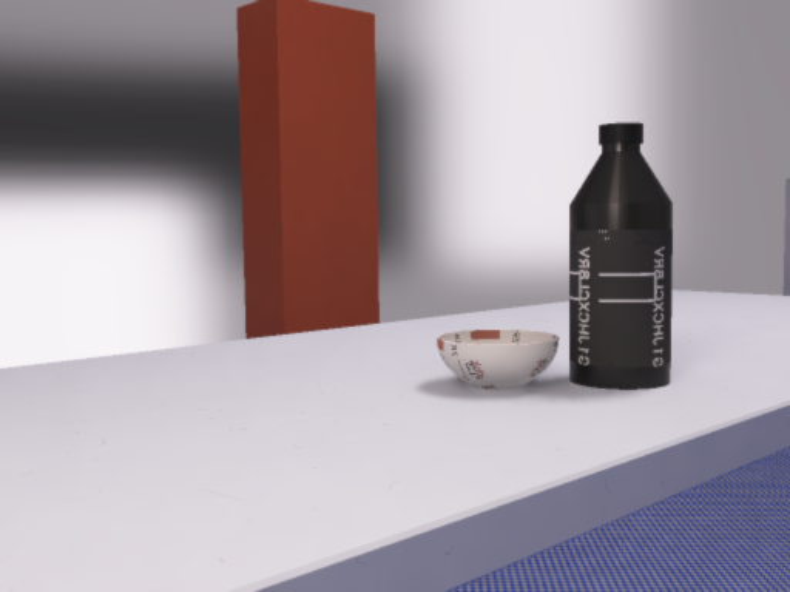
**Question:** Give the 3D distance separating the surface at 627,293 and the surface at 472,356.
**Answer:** About 110 mm.

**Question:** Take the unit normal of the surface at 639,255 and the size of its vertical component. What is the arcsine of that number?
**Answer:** About 0 deg.

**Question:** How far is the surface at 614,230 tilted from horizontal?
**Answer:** About 89 deg.

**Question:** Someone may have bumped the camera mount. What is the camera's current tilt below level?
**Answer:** About 5 deg.

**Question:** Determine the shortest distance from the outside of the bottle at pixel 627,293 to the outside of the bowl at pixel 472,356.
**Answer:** About 11 mm.

